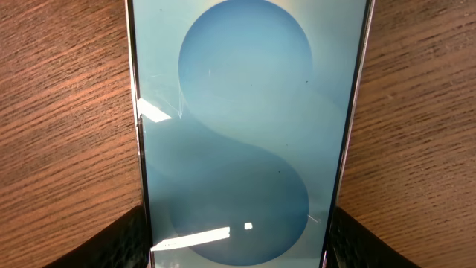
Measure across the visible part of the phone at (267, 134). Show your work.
Actual size ≈ 7.3 cm
Edges: (137, 134), (349, 134)
Apparent size = 349 - 137 = 212 px
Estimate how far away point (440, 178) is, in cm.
9.4
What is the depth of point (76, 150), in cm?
9.1
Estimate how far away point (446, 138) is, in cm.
8.9
